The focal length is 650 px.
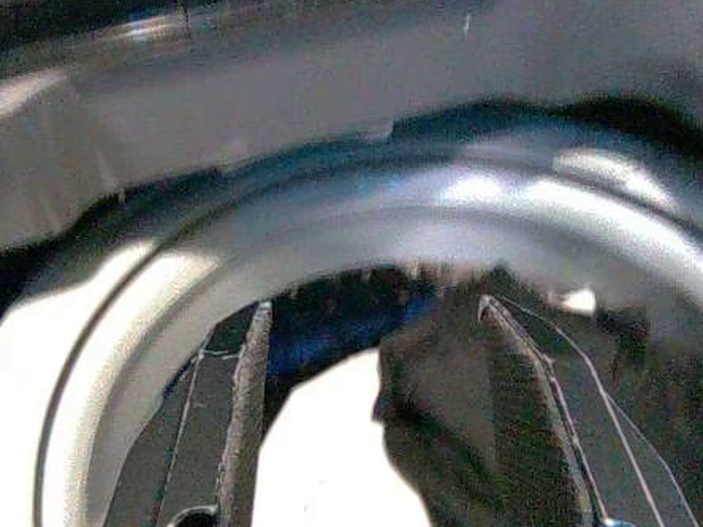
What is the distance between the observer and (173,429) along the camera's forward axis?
76 millimetres

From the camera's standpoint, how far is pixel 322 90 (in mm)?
320

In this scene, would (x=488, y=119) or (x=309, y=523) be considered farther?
(x=488, y=119)

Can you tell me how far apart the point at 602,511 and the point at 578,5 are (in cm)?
30.4

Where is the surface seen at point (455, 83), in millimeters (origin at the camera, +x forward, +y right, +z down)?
(344, 54, -96)

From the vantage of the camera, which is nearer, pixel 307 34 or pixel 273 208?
pixel 307 34

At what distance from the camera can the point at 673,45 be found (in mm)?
327

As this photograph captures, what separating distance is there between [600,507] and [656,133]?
37.9 centimetres

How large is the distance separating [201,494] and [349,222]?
359mm

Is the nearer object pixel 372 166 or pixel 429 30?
pixel 429 30

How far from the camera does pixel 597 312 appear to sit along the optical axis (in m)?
0.435

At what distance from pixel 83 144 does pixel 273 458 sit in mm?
212

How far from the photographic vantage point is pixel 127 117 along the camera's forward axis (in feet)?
0.958

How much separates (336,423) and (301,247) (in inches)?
4.43

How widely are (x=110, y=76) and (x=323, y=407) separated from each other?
23.1 centimetres

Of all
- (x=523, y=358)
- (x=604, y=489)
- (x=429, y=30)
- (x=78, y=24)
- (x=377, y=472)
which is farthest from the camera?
(x=377, y=472)

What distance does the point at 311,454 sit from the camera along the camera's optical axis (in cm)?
38.2

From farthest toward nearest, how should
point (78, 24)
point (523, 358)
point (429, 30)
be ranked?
point (429, 30) > point (78, 24) > point (523, 358)

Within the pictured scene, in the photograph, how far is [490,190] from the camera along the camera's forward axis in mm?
425

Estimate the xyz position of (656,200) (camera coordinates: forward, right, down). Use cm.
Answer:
(39.0, 17.7, -3.7)

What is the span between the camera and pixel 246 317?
0.322ft

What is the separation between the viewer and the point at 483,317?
0.110 metres

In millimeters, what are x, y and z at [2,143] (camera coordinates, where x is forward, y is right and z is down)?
(260, -148, -51)
